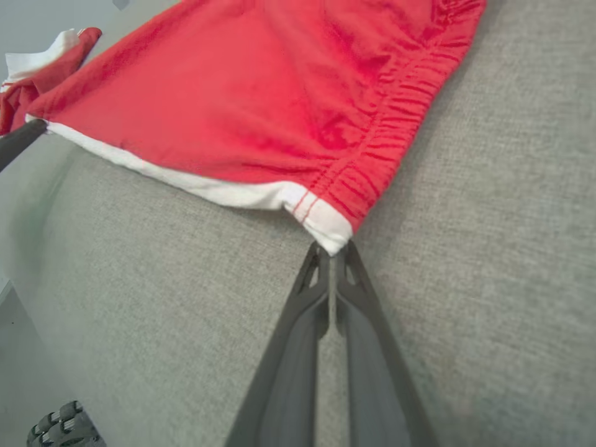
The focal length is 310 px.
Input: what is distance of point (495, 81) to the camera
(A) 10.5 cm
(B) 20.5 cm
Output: A
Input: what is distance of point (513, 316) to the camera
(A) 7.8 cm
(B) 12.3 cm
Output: A
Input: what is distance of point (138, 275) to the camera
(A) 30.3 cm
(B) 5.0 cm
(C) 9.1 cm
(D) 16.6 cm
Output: D
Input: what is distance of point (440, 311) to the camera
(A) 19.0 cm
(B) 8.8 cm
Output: B
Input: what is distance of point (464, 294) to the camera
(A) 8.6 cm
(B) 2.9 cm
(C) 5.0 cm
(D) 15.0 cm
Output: A
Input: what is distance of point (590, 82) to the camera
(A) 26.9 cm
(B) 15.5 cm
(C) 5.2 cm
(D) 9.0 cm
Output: D
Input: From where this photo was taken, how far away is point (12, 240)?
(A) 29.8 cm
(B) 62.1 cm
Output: A
